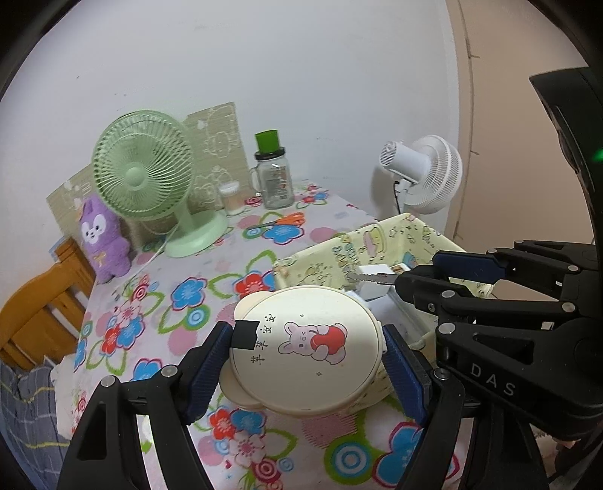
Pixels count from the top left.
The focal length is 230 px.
Question: What depth would a depth sensor at the camera report for the spot at pixel 176,345?
Answer: Approximately 29.0 cm

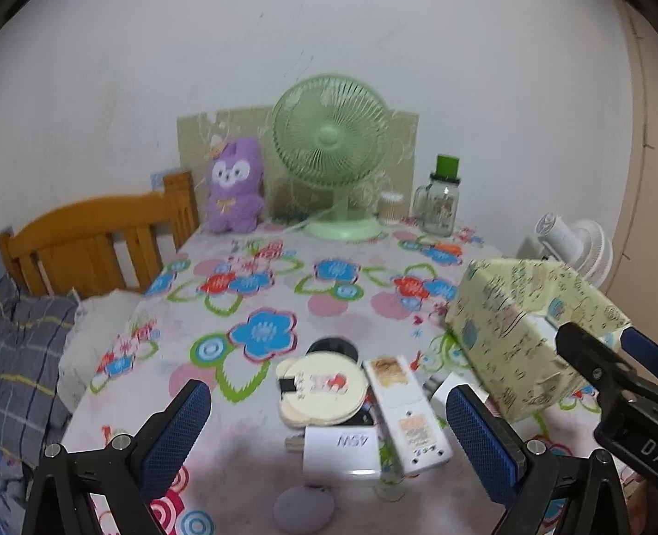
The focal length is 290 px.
Question: What depth would a depth sensor at the camera report for the spot at pixel 375,292?
Answer: Approximately 40.8 cm

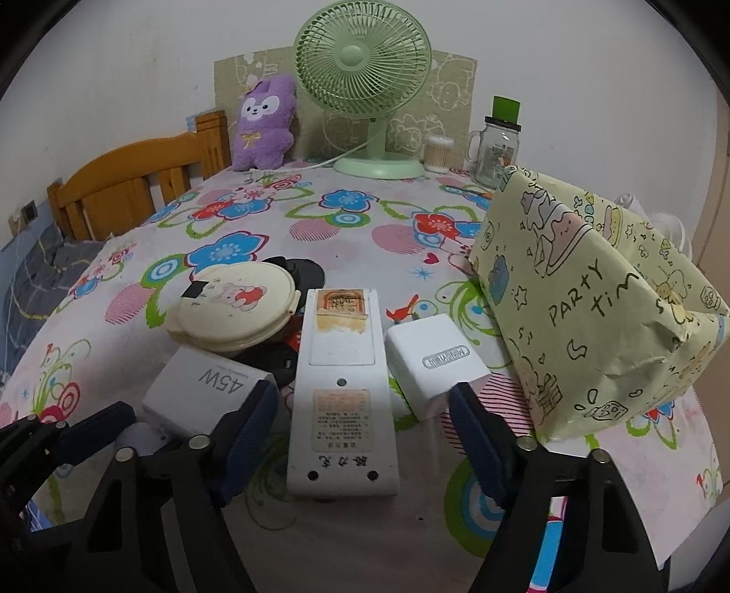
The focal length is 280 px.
Question: What depth would a depth sensor at the camera report for the spot at pixel 591,257?
Answer: Approximately 8.4 cm

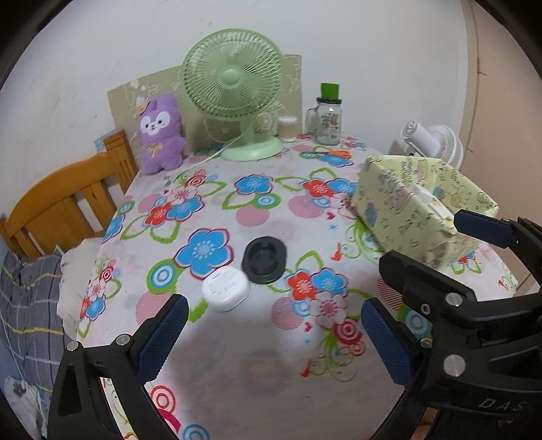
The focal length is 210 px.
Question: What depth would a depth sensor at the camera report for the spot at pixel 385,151?
Answer: Approximately 78.1 cm

